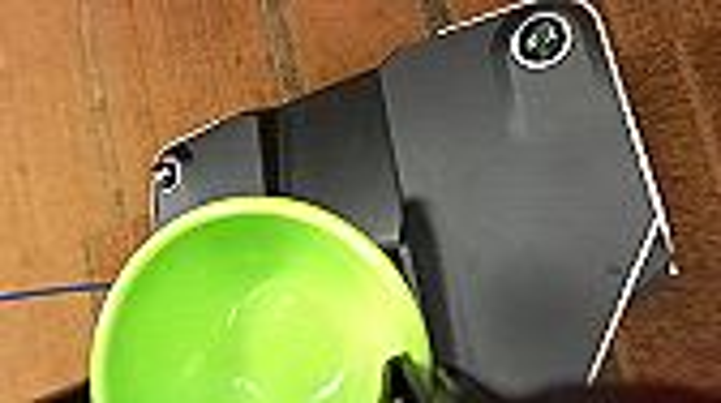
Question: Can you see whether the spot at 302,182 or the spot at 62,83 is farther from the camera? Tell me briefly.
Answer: The spot at 62,83 is deeper.

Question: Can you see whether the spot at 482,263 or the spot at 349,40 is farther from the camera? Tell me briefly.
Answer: The spot at 349,40 is deeper.

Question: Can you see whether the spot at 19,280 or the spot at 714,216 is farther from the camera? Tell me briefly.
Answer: The spot at 19,280 is deeper.

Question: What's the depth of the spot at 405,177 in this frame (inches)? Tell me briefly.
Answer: About 17.3 inches from the camera.

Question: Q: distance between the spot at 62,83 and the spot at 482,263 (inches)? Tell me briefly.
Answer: Estimated: 51.4 inches.

